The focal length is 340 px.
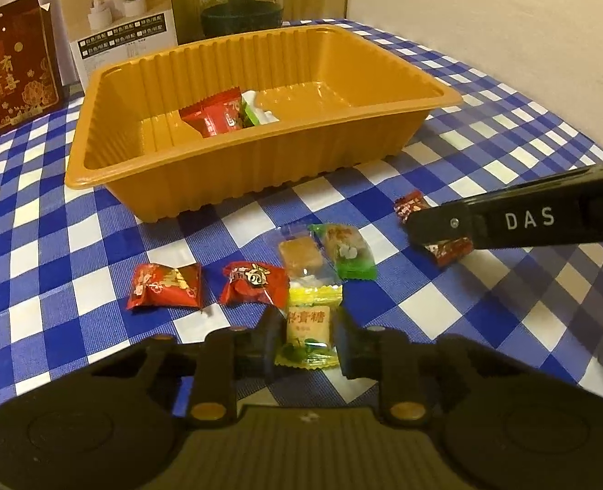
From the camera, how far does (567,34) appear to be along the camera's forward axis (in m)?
0.293

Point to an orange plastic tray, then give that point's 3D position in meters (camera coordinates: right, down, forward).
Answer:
(244,180), at (-0.037, -0.042, 0.218)

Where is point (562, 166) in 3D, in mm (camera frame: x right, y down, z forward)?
(284, -82, 285)

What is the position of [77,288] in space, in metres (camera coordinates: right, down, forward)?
(-0.141, 0.029, 0.180)

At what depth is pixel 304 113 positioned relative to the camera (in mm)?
318

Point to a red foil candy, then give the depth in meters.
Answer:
(166, 284), 0.169 meters

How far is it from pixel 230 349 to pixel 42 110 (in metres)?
0.453

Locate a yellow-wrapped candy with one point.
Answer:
[310, 330]

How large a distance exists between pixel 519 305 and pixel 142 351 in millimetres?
202

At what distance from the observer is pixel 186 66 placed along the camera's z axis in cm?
29.9

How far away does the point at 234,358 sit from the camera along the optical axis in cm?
8.6

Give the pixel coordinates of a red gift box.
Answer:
(13, 72)

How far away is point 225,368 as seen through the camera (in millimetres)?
79

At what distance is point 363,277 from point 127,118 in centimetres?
27.2

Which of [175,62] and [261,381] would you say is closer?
[261,381]

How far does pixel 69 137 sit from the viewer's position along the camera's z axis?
29.9cm

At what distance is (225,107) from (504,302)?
0.782 ft

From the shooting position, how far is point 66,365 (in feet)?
0.480

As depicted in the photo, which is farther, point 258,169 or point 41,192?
point 41,192

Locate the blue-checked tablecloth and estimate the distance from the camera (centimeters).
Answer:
[42,252], 19.5 centimeters

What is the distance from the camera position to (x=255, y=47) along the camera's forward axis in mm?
317

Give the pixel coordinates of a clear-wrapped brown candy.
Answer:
(300, 252)

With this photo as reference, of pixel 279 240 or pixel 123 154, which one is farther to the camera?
pixel 123 154
